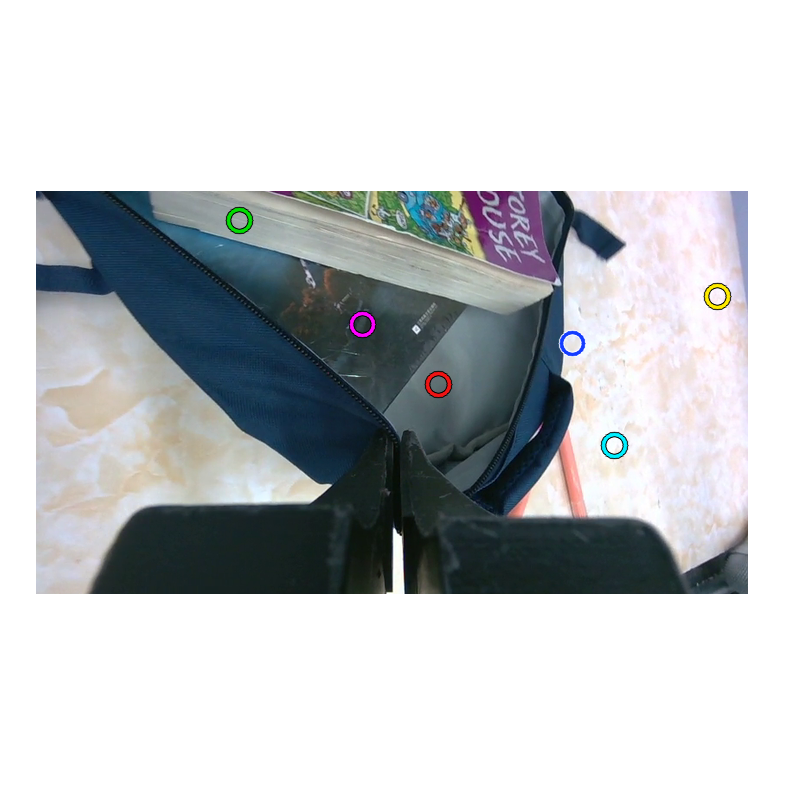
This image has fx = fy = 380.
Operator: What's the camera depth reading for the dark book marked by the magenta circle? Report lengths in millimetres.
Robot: roughly 193 mm
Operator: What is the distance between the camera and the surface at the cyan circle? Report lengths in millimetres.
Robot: roughly 384 mm
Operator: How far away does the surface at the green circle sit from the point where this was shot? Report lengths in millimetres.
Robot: roughly 160 mm
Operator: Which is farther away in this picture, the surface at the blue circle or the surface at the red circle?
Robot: the surface at the blue circle
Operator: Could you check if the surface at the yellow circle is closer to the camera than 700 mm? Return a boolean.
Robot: true
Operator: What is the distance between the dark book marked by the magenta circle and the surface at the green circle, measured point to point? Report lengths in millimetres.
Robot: roughly 71 mm
